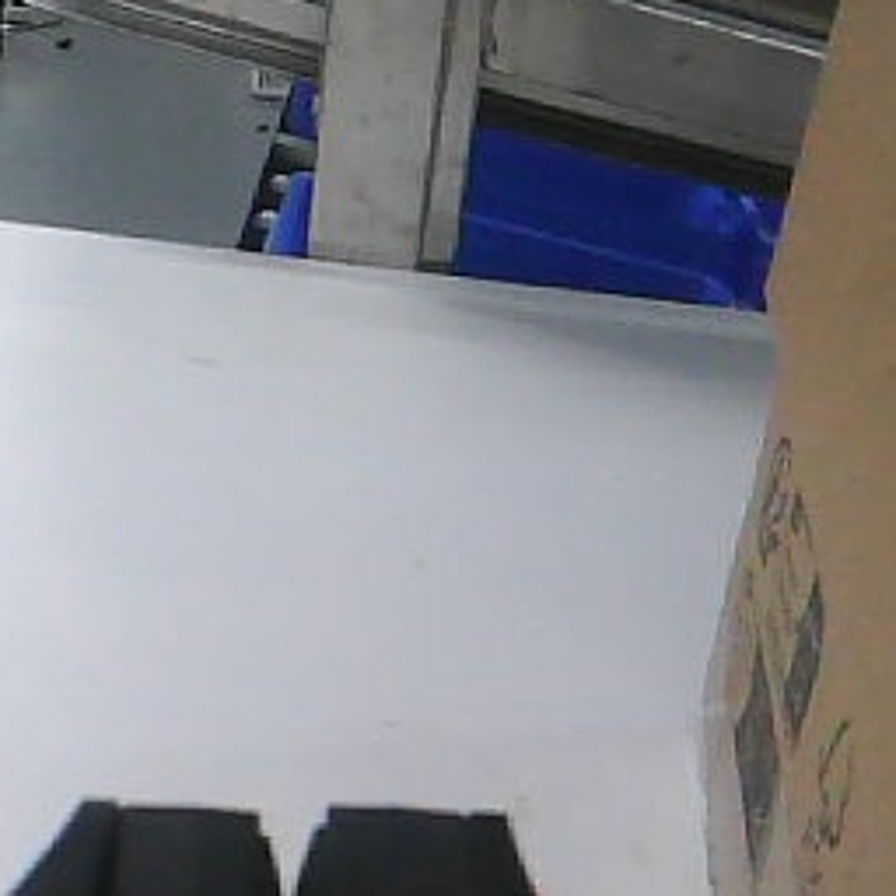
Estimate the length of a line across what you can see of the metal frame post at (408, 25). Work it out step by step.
Real size ≈ 6.1 cm
Edge pixels: (331, 15), (477, 35)
Apparent size = √((477 − 331)² + (35 − 15)²) = 147 px
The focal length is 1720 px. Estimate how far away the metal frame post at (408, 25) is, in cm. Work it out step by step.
Depth = focal length × real size / apparent size = 1720 × 6.1 / 147 = 71.4 cm
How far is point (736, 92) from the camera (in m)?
0.740
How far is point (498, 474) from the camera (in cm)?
58.3
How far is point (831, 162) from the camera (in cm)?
32.9
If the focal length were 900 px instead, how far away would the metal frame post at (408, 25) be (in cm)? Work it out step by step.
Depth = focal length × real size / apparent size = 900 × 6.1 / 147 = 37.3 cm
